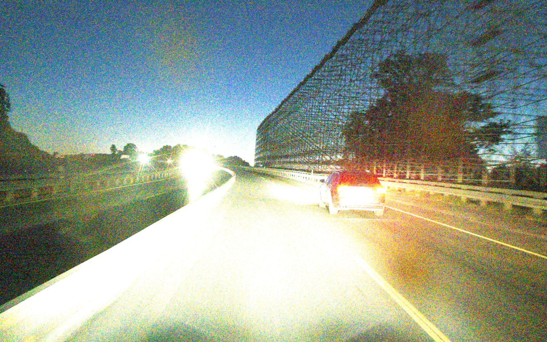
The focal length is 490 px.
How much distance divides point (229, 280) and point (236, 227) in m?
5.70

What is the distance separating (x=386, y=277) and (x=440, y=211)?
12.5m

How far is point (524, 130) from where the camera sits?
27.2 m

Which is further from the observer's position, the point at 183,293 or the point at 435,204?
the point at 435,204

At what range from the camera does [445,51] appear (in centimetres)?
2974

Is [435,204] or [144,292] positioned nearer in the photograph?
[144,292]

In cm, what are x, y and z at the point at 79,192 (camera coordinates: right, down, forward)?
(-980, 102, 2506)

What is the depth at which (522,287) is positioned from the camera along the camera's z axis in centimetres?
668

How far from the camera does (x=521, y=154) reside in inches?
1051

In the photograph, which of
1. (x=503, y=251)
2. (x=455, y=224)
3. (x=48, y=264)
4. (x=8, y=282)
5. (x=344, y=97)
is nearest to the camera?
(x=8, y=282)

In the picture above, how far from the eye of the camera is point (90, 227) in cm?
1199

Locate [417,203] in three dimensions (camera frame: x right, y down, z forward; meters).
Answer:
(6.59, 1.41, 22.59)

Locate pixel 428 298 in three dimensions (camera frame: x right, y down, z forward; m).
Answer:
(1.94, 1.52, 6.18)

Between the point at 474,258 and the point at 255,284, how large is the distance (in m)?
4.52

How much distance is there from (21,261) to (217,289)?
11.8ft

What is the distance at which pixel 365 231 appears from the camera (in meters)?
12.5

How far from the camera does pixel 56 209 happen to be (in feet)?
54.0

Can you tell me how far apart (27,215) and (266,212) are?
23.8 ft

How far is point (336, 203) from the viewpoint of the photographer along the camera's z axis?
1549cm

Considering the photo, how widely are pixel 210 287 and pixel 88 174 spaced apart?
2185 centimetres

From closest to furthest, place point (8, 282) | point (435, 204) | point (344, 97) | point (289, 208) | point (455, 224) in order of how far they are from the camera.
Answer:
point (8, 282) → point (455, 224) → point (289, 208) → point (435, 204) → point (344, 97)

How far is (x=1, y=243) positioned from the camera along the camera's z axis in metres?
9.48

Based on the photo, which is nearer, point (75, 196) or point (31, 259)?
point (31, 259)
